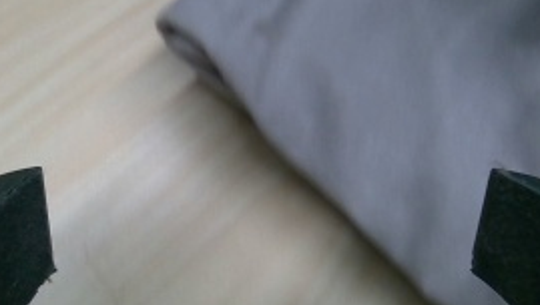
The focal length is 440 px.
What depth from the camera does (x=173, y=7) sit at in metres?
0.166

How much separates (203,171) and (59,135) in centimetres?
6.2

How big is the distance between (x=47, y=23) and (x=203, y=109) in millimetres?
92

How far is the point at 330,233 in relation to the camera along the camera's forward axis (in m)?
0.163

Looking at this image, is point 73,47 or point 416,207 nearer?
point 416,207

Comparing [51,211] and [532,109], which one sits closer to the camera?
[51,211]

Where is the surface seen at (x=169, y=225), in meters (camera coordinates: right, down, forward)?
(-0.037, 0.027, 0.157)

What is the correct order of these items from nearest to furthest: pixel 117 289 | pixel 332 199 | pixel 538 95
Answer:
pixel 117 289 < pixel 332 199 < pixel 538 95

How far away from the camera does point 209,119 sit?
18.3 cm

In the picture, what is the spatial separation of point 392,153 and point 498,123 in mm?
46

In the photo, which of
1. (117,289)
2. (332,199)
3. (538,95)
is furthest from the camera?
(538,95)

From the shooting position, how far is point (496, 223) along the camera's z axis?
85 millimetres

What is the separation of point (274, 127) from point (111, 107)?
0.233 feet

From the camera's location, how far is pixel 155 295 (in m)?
0.144

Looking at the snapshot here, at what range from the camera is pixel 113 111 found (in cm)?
18.0

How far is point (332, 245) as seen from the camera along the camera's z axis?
0.161 m

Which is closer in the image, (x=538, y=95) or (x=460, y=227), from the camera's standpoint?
(x=460, y=227)

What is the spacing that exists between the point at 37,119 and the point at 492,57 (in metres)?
0.193

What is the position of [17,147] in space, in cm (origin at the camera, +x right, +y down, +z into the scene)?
(-10.2, -0.2, 16.5)

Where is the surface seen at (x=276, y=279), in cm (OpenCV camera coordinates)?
(0.2, 4.4, 15.2)

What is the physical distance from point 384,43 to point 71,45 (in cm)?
14.1

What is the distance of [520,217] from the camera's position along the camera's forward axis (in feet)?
0.263

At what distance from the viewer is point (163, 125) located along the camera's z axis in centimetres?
17.9
